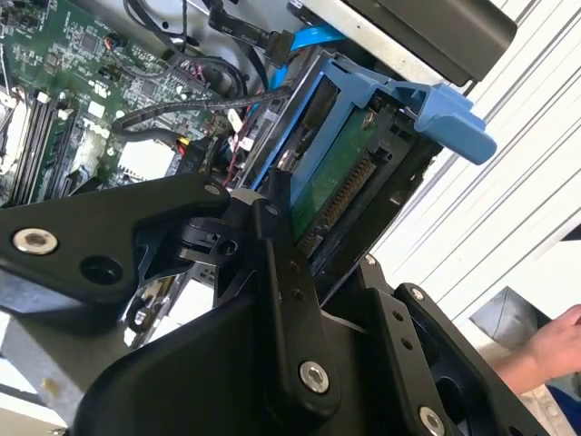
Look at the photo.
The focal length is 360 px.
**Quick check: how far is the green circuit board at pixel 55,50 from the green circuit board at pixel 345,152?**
13.0 inches

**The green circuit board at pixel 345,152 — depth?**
4.7 inches

